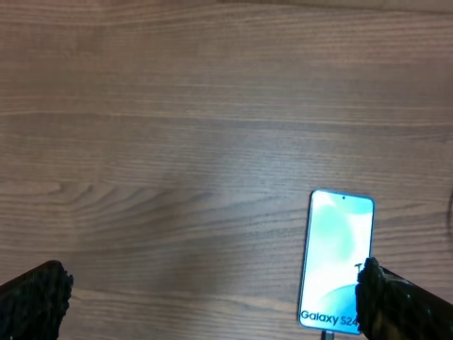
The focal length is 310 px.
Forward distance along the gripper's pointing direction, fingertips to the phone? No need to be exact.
about 233 mm
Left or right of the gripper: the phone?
right
